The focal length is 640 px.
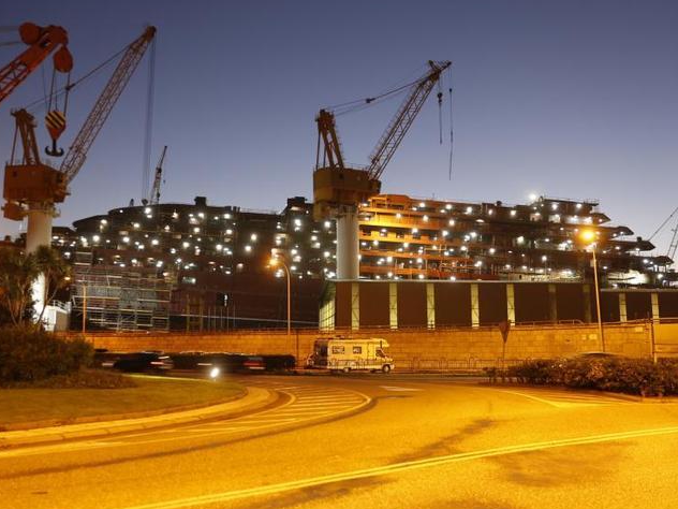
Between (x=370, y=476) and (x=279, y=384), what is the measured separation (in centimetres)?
2382

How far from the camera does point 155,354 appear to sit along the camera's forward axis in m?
48.5

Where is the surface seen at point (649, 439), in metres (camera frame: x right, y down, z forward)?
(6.24, 3.72, 12.77)

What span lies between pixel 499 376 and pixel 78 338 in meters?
24.8

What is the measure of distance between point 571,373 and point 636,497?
1877 cm

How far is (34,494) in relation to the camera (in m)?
8.37

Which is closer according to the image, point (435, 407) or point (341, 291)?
point (435, 407)

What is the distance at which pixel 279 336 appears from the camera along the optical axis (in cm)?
6545

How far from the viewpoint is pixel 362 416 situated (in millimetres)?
17802

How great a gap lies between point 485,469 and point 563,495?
1.71 m

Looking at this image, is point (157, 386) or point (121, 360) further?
point (121, 360)

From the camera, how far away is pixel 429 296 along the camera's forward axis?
258 feet

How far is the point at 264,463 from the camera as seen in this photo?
1047 centimetres

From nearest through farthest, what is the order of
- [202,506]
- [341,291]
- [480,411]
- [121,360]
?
[202,506] < [480,411] < [121,360] < [341,291]

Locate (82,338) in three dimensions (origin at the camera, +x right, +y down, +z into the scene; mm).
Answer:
(-10478, 3449, 26169)

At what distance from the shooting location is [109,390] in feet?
73.9

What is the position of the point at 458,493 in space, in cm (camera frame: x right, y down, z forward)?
(156, 311, 830)

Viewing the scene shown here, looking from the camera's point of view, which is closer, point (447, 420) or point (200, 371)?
point (447, 420)

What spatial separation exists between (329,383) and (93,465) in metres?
23.7

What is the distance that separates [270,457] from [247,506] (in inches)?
135

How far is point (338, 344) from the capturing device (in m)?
48.2

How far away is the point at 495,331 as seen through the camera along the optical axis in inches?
2331

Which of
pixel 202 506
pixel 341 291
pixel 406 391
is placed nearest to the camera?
pixel 202 506
